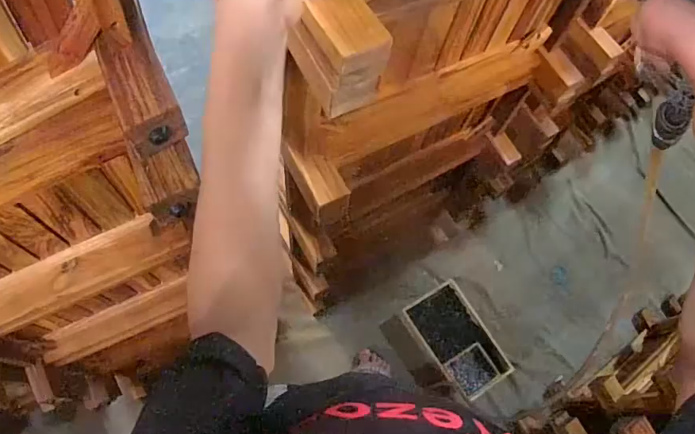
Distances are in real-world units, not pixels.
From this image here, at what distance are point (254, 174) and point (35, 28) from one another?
0.723ft

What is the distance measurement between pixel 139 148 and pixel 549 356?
1.430 m

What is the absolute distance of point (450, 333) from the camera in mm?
1464

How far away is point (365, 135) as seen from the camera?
2.319 feet

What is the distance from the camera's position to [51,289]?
0.560 metres

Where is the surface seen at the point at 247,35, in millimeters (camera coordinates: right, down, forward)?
(-57, -98, 253)

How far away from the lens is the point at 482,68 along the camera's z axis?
0.746 meters

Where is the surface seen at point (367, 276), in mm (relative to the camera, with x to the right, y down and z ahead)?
(56, 178, 1458)

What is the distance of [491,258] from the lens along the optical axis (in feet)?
5.148

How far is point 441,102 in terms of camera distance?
754 mm

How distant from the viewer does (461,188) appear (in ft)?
4.449

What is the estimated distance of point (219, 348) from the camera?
0.359 metres

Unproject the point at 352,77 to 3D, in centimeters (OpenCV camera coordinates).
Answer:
(0.3, -10.9, 37.3)

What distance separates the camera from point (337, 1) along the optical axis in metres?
0.363
